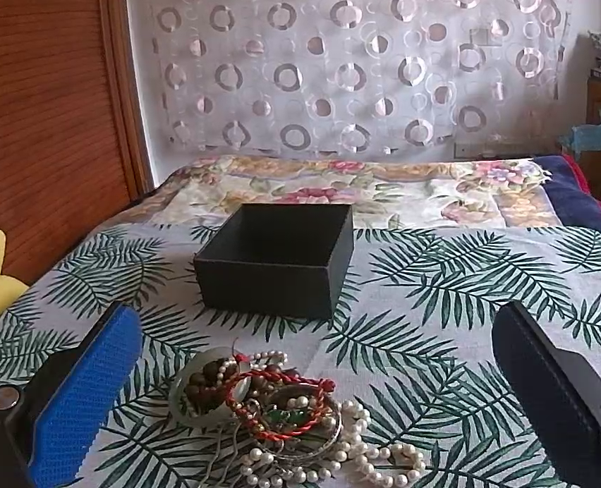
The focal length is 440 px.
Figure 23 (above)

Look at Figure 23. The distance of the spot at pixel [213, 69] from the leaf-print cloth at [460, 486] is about 231.6 cm.
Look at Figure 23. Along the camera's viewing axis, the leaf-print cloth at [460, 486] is 22.4 cm out.
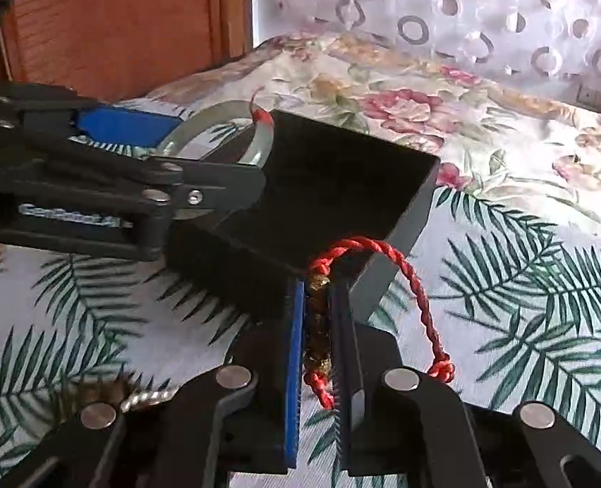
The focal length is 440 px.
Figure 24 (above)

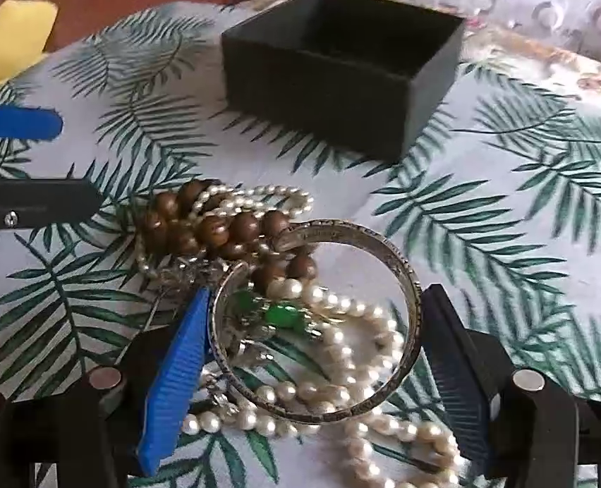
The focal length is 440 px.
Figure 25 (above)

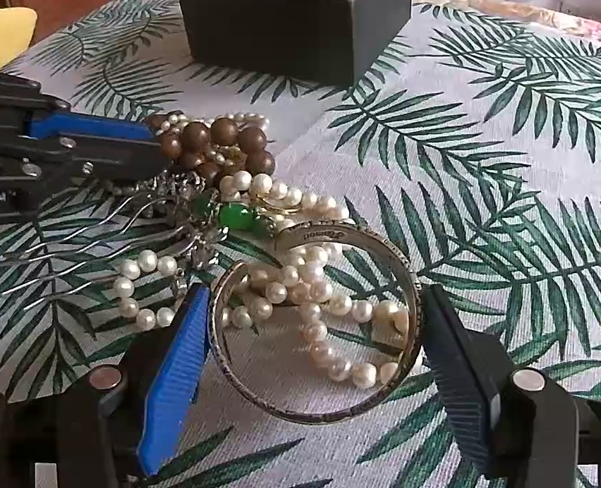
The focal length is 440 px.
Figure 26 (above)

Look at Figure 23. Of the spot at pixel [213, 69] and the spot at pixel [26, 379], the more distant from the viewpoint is the spot at pixel [213, 69].
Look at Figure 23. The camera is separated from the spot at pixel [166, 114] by 235.7 cm.
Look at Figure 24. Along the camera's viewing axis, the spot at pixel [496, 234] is 28.8 cm out.
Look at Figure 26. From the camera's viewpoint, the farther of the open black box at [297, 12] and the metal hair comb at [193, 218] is the open black box.
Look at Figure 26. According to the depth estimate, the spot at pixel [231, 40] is 25.9 cm from the camera.
